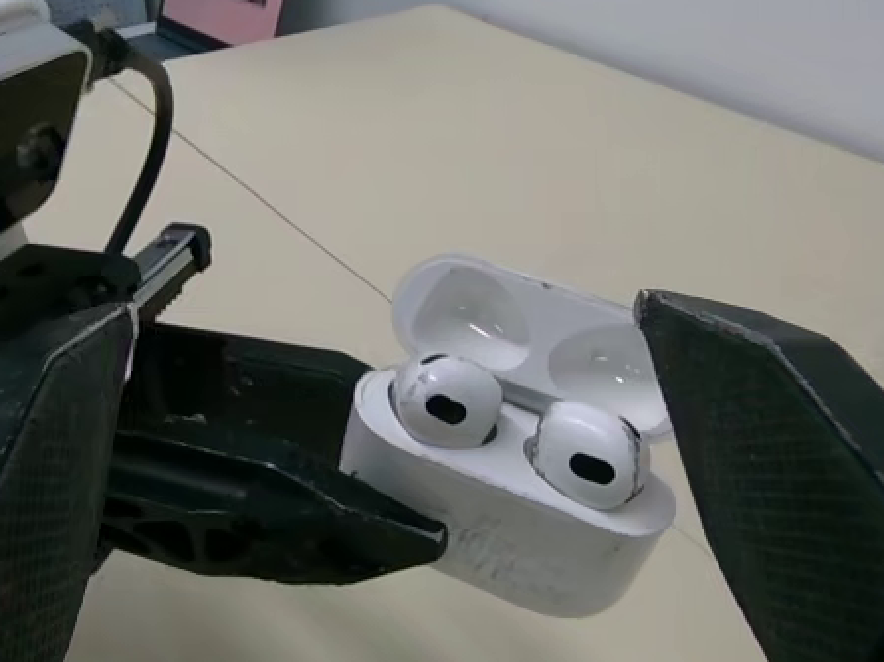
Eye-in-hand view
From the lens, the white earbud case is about 116 mm away.
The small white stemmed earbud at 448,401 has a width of 17 mm.
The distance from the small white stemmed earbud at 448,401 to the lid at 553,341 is 21 mm.
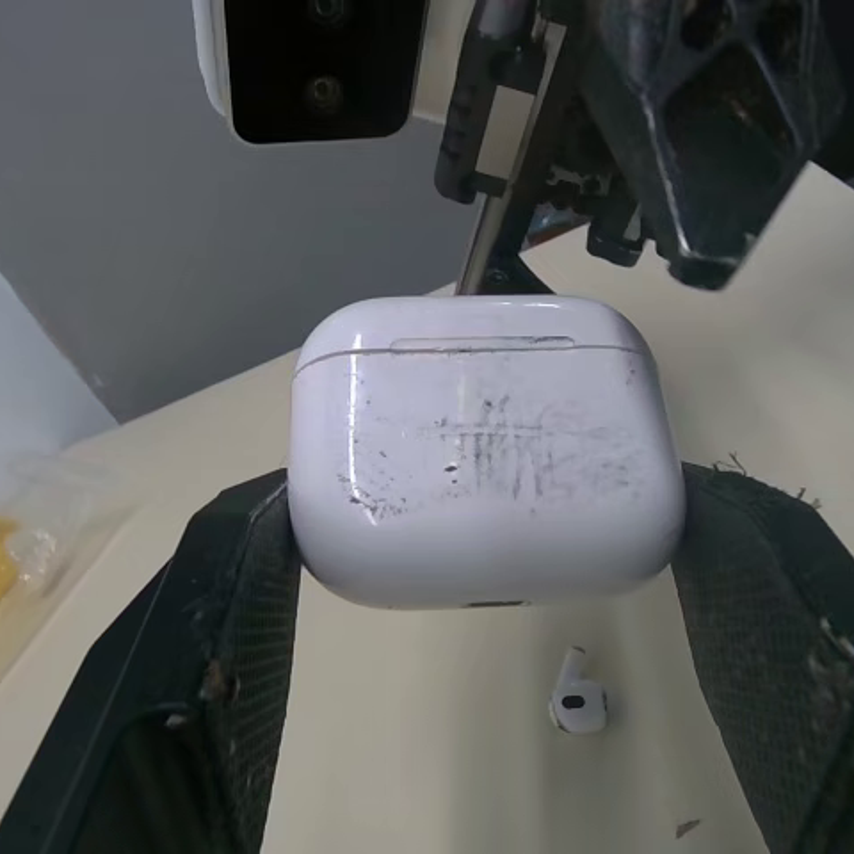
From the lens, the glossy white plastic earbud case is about 87 mm away.
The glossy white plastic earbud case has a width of 49 mm.
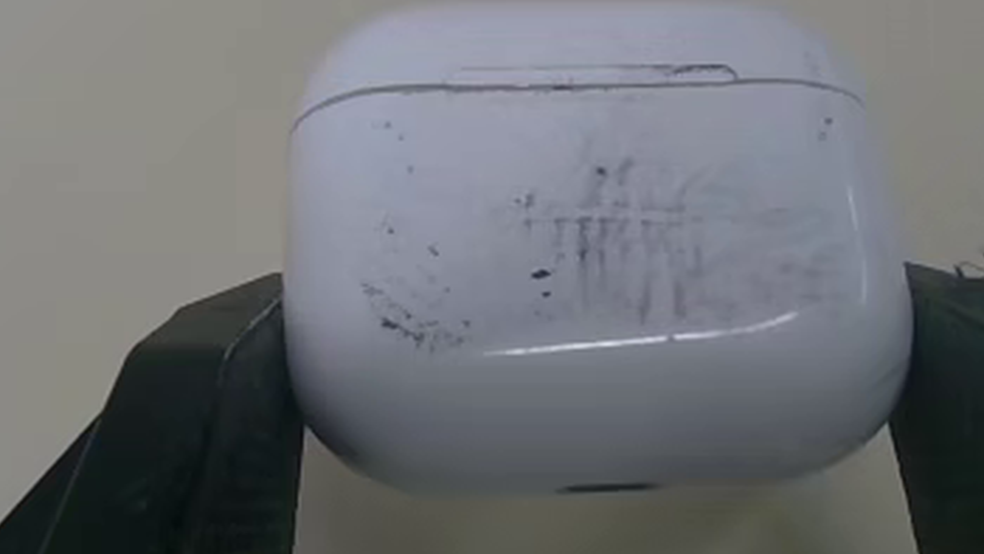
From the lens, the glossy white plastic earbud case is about 84 mm away.
